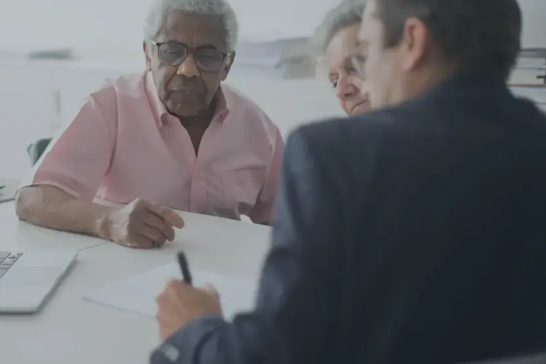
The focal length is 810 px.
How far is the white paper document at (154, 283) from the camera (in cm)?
143.9
